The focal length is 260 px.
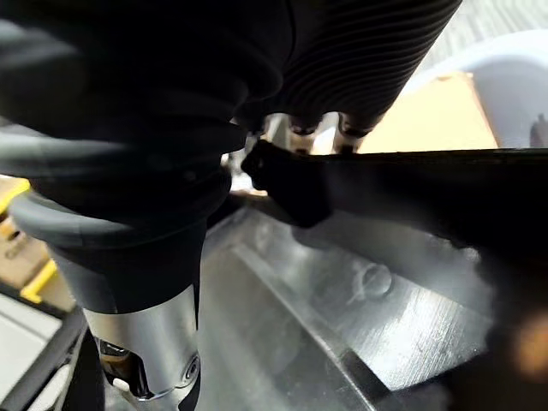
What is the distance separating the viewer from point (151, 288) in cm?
6.9

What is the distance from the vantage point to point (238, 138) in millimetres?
69

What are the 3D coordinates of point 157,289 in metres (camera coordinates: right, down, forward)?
(-0.030, 0.020, 0.070)

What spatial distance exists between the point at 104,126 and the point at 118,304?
4.8 cm

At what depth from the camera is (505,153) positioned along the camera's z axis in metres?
0.086

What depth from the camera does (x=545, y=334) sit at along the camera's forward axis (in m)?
0.090

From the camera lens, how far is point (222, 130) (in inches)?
2.42

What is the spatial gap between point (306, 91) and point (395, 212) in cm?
8.3

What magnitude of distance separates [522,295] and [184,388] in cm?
14.4

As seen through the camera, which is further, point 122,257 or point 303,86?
point 303,86

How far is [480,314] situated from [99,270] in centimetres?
16.3

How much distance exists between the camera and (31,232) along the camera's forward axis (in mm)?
62

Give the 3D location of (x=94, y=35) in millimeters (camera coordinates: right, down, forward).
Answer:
(-32, -33, 47)

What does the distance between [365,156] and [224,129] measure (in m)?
0.093

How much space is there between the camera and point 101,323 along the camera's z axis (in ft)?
0.246

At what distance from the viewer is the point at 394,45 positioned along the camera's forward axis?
0.070m

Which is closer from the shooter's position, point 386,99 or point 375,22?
point 375,22

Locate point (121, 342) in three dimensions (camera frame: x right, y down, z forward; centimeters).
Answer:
(-4.4, 3.8, 7.8)

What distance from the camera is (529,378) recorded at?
87mm

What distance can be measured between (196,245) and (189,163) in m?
0.025

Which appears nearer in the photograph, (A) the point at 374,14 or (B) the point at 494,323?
(A) the point at 374,14
